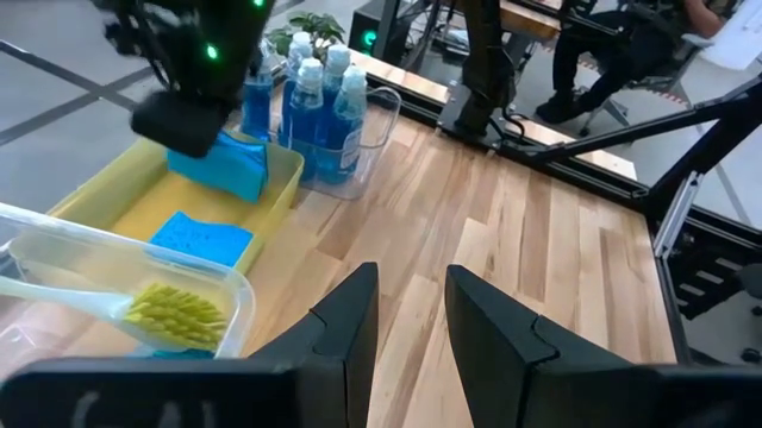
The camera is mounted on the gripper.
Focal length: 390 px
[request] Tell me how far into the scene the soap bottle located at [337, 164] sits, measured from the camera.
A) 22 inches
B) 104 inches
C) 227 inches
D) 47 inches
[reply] A)
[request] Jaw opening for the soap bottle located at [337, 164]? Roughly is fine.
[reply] 2 inches.
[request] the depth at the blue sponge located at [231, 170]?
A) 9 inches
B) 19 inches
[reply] B)
